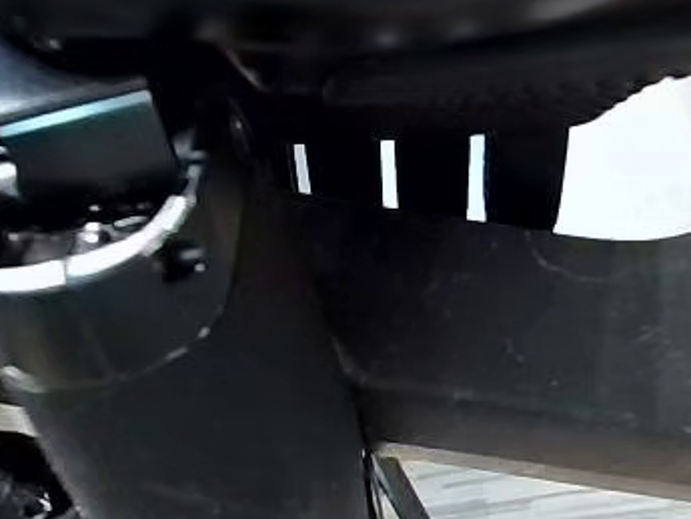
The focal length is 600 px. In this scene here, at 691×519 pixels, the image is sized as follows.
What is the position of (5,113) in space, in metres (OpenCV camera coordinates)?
(-0.034, -0.014, 0.062)

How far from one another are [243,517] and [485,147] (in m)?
0.06

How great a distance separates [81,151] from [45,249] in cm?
1.1

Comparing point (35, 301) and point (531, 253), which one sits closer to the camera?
point (35, 301)

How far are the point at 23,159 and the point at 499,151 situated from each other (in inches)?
2.40

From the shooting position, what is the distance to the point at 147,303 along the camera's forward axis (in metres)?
0.06

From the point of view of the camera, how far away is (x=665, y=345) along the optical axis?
8.2 centimetres

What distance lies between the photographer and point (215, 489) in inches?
2.76

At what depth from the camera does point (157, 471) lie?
0.07m

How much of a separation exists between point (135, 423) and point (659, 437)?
66mm

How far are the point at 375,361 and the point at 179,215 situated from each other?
36 mm

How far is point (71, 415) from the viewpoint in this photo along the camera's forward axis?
0.205ft

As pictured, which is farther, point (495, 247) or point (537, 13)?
point (495, 247)

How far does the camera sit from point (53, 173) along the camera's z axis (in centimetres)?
6.3

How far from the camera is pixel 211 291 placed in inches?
2.55

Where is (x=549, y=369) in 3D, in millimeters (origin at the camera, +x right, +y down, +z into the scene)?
(28, 15, 83)

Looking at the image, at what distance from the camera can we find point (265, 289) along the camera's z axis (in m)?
0.07

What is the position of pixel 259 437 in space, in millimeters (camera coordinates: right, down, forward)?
(-10, 21, 71)

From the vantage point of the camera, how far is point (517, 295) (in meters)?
0.09

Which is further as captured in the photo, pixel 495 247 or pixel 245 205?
pixel 495 247

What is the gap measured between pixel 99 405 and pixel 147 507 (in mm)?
15
